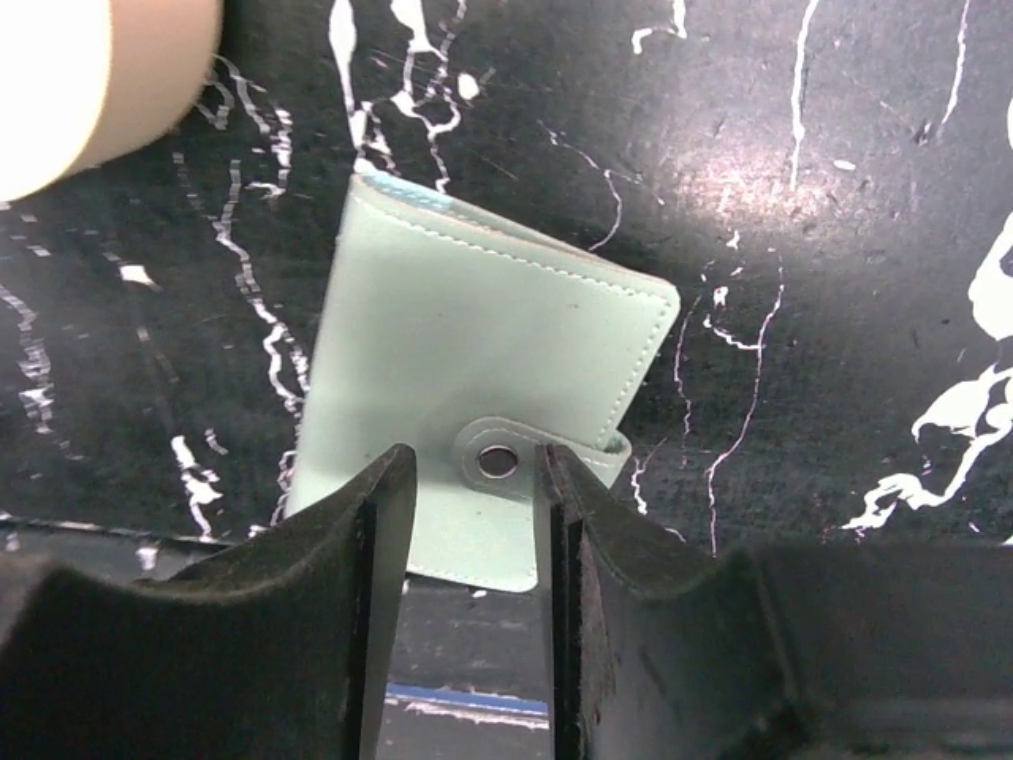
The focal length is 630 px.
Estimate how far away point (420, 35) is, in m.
0.123
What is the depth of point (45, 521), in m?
0.214
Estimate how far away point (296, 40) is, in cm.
12.6
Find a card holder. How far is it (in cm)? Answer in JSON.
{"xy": [480, 341], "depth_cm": 13.9}
